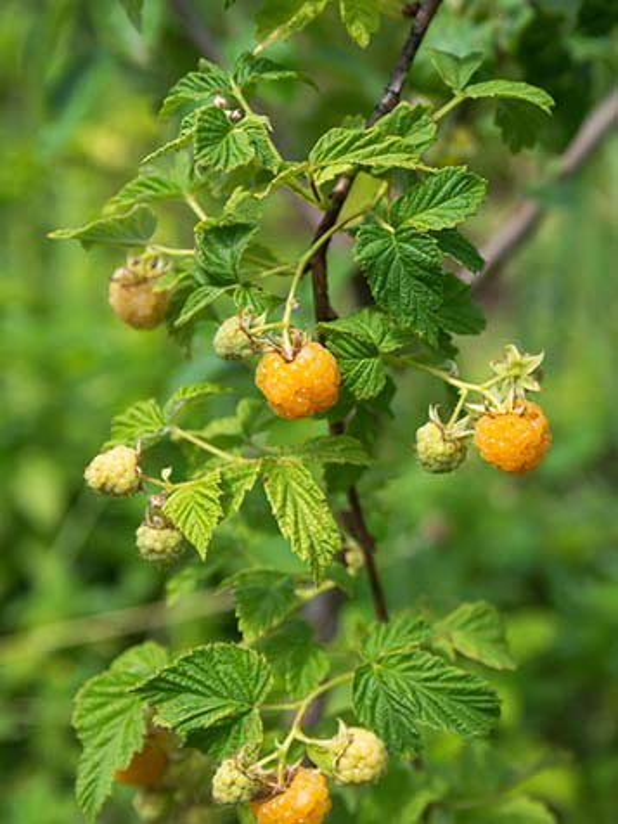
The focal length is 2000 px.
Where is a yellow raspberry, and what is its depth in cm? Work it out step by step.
Pixel: (300, 381)
Endpoints: (258, 386), (338, 376)
Span in the image = sqrt((338 - 258)^2 + (386 - 376)^2) = 81 px
Physical span ≈ 1.7 cm
Distance = focal length * physical span / span in the image = 2000 * 1.7 / 81 = 42.0 cm
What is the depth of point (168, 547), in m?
0.45
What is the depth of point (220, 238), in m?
0.44
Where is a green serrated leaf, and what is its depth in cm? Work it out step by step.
Pixel: (111, 722)
Endpoints: (83, 812), (139, 646)
Span in the image = sqrt((139 - 83)^2 + (812 - 646)^2) = 175 px
Physical span ≈ 4.2 cm
Distance = focal length * physical span / span in the image = 2000 * 4.2 / 175 = 48.0 cm
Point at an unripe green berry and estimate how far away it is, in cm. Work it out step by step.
Pixel: (359, 757)
Endpoints: (354, 783), (366, 729)
Span in the image = sqrt((366 - 354)^2 + (783 - 729)^2) = 55 px
Physical span ≈ 1.2 cm
Distance = focal length * physical span / span in the image = 2000 * 1.2 / 55 = 43.6 cm
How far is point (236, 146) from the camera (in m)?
0.43
